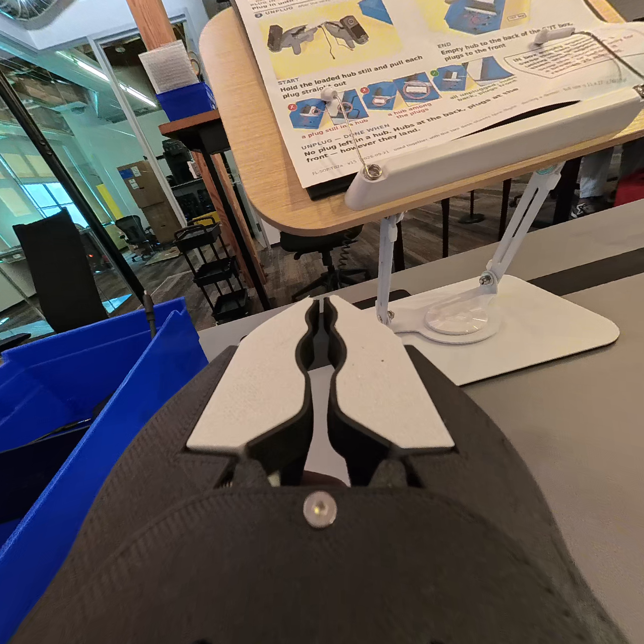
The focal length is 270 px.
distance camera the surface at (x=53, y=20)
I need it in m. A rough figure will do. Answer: Depth: 2.50m.
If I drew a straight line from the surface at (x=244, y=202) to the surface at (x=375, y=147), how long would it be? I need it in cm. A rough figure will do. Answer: That's roughly 417cm.
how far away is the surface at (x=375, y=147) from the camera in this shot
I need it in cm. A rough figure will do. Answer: That's 18cm.
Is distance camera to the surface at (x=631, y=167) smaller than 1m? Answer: No
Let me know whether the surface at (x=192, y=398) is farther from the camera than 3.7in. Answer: No
